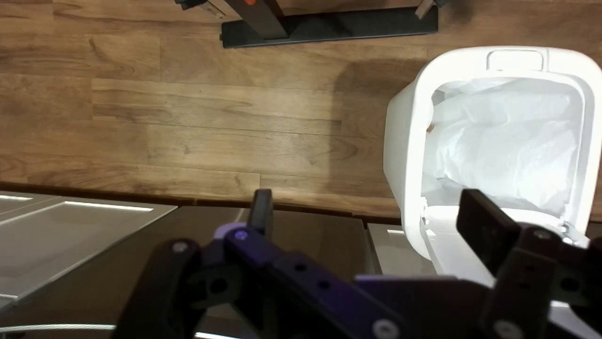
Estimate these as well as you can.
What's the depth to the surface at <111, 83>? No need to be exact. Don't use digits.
One thousand two hundred fifty-four millimetres.
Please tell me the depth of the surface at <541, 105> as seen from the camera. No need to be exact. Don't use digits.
Six hundred sixty-four millimetres.
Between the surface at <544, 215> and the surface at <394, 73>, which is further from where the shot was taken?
The surface at <394, 73>.
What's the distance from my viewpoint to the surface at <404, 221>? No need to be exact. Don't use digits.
Six hundred forty-seven millimetres.
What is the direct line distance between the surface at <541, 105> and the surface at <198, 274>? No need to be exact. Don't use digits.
Seven hundred fifty-nine millimetres.
